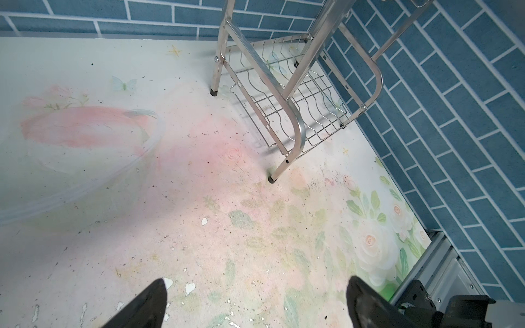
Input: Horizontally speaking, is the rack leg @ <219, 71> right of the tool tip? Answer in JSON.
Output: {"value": false}
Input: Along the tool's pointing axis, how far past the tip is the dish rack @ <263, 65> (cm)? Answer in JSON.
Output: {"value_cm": 25.3}
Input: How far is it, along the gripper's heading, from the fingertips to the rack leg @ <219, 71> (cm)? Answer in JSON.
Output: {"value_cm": 34.9}
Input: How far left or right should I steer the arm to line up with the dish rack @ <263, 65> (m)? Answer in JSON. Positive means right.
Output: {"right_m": 0.010}
